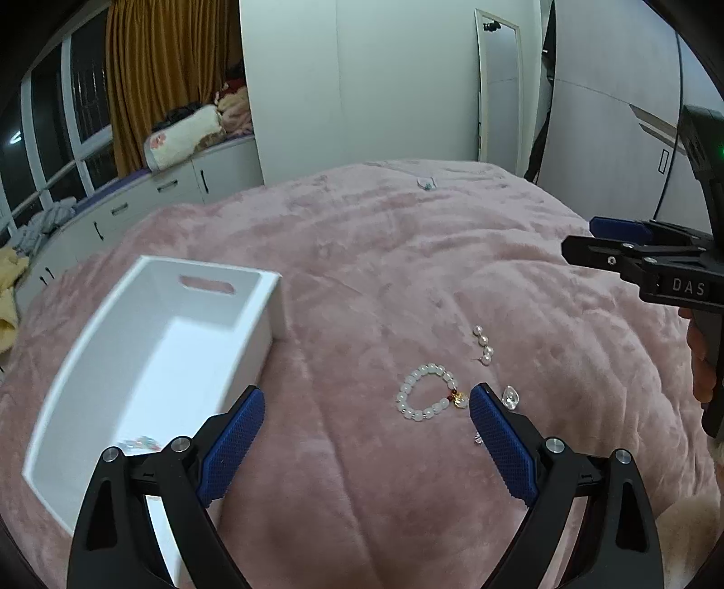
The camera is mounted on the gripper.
Query: From the camera, how far is pixel <343, 396>?
(1) 16 cm
(2) 47 cm
(3) 27 cm
(4) 82 cm
Result: (3) 27 cm
Query: How far does pixel <458, 310> lie from the point of view of this shot?
(1) 35 cm
(2) 62 cm
Result: (1) 35 cm
Query: distance camera pixel <162, 243>
(1) 93 cm
(2) 19 cm
(3) 42 cm
(4) 203 cm
Result: (3) 42 cm
